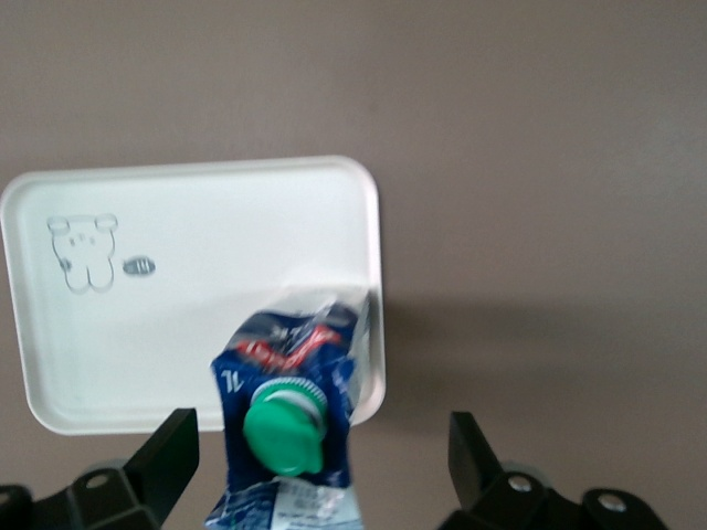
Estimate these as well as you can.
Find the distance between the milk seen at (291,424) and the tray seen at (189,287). approx. 23.3 cm
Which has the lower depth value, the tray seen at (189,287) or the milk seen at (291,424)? the milk
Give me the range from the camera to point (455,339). approx. 35.9 cm
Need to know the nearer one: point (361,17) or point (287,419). point (287,419)
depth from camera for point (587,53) approx. 33.2 cm
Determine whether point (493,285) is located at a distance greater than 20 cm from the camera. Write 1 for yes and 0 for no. 1
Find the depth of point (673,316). approx. 35.2 cm
